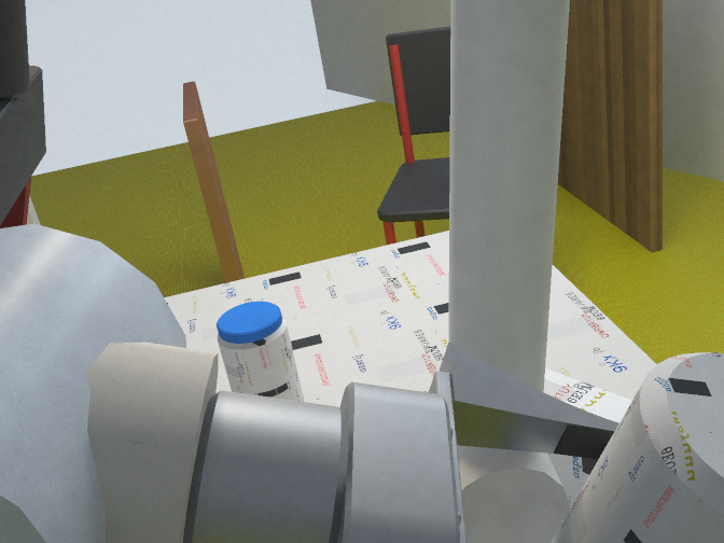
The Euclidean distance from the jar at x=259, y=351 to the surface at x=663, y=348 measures 1.569 m.
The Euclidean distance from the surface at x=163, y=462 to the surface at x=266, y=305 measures 0.777 m.
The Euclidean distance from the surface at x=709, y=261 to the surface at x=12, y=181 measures 2.527 m.
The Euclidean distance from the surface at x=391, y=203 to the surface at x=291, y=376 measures 1.286 m.
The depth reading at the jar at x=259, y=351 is 0.958 m.
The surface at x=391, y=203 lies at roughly 2.234 m from the camera.
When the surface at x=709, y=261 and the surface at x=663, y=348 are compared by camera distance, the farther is the surface at x=709, y=261.
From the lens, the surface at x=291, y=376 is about 1.000 m away.
